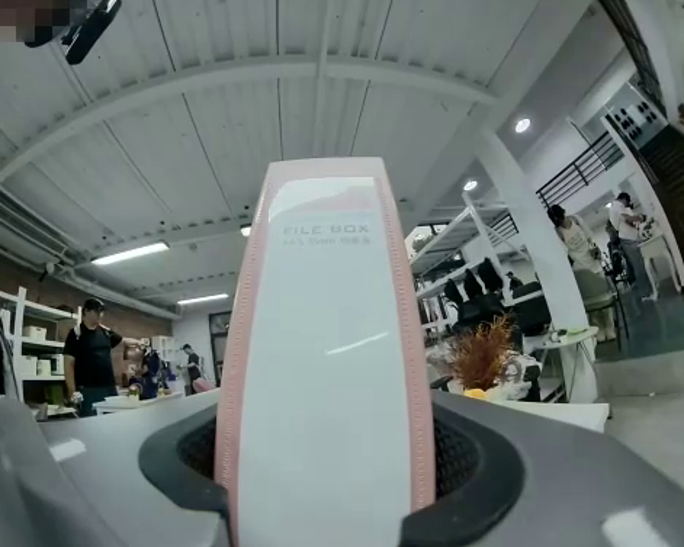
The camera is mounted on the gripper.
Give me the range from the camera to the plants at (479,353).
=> ~0.51 m
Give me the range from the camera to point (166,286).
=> ~4.08 m
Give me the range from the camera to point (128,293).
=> ~3.82 m
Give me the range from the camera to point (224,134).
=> ~1.59 m
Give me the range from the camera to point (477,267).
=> ~1.79 m
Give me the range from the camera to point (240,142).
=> ~1.73 m
